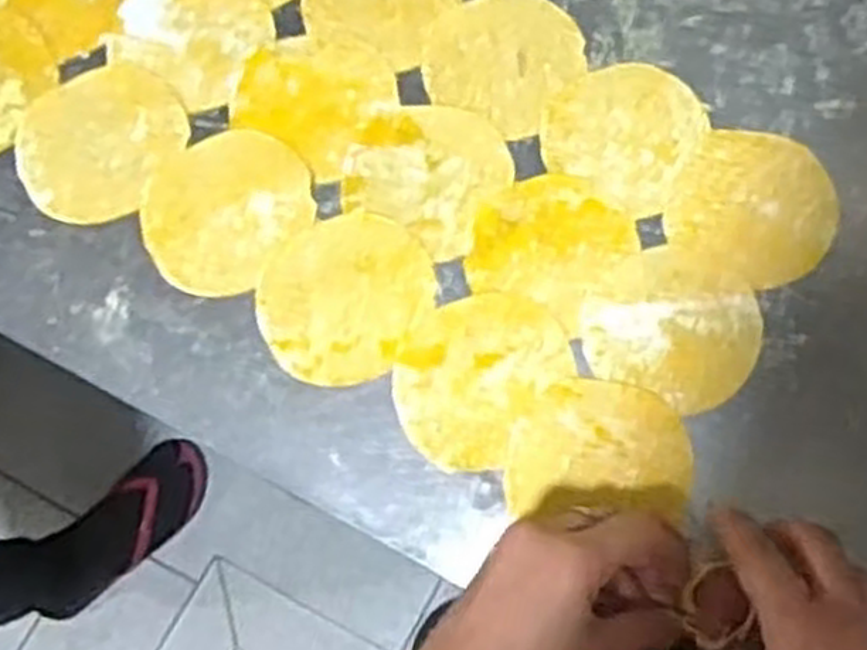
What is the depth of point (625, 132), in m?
0.547
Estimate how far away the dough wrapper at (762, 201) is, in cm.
53.5
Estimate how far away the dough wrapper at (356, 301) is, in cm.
52.3
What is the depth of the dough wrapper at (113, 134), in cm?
54.8
